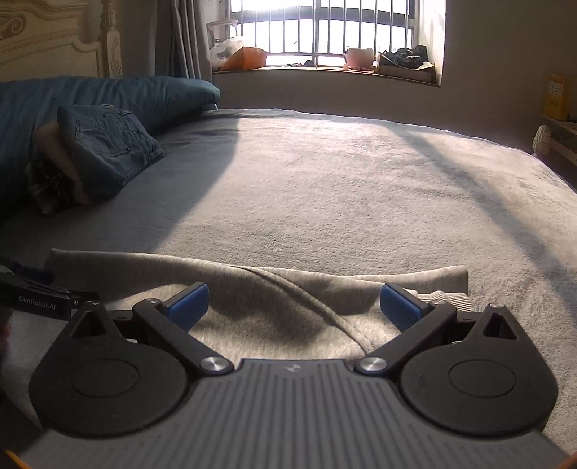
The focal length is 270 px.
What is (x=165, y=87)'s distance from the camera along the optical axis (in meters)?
0.728

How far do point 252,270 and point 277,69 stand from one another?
159.7 centimetres

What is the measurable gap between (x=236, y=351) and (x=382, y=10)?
242.0 centimetres

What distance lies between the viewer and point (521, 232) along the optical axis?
0.320 m

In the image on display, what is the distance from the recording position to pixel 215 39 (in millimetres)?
1797

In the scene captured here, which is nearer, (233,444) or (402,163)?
(233,444)

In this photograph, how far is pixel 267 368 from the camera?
0.184 feet

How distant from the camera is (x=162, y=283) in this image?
219mm

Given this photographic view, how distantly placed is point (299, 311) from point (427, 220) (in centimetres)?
24.8

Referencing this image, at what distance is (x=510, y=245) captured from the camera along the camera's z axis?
295mm

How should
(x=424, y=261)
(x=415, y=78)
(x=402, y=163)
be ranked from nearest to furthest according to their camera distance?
(x=424, y=261)
(x=402, y=163)
(x=415, y=78)

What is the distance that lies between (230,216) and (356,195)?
18.8 centimetres

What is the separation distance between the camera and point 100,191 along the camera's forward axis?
1.325 ft

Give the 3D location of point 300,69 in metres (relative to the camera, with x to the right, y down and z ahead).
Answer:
(0.037, -0.940, 1.444)

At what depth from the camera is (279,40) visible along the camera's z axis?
1.918 meters

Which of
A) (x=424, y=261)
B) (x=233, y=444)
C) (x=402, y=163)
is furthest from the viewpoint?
(x=402, y=163)

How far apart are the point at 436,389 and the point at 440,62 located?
1726mm

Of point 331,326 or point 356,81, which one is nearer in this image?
point 331,326

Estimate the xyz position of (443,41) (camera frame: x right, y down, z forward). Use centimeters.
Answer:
(86.2, -105.8, 111.8)

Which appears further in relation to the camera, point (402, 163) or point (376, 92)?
point (376, 92)

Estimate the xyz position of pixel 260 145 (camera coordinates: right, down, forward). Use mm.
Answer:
(-77, -181, 600)

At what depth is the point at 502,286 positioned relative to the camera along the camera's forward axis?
0.238 metres

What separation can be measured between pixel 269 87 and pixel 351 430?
5.687ft
